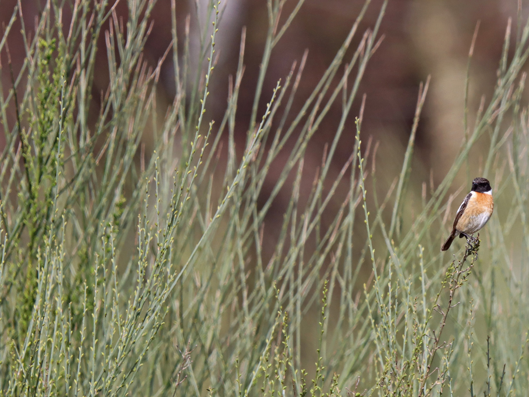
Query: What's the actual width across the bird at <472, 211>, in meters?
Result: approx. 0.045 meters
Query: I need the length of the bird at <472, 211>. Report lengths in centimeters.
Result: approx. 11.8 centimeters
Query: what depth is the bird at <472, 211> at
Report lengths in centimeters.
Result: approx. 136.1 centimeters
